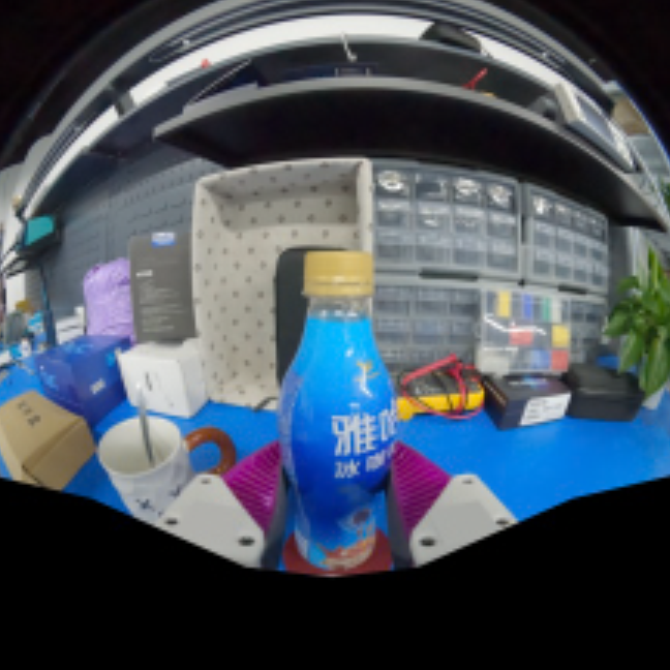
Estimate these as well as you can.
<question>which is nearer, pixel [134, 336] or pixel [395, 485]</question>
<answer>Pixel [395, 485]</answer>
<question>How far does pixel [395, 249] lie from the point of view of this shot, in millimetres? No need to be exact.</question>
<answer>403mm</answer>
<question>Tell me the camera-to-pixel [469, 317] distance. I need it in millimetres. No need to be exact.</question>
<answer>414mm</answer>
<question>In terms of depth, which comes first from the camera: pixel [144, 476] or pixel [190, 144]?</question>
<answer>Pixel [144, 476]</answer>
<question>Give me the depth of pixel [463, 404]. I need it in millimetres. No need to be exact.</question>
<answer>341mm</answer>
